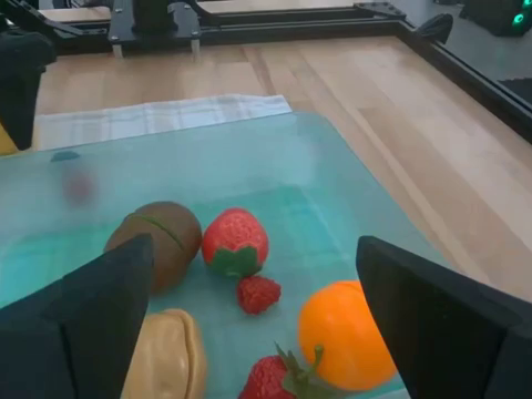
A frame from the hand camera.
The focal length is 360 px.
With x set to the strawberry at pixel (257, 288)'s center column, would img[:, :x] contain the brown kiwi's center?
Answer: Yes
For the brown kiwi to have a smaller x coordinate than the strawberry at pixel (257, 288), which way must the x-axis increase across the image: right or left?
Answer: Right
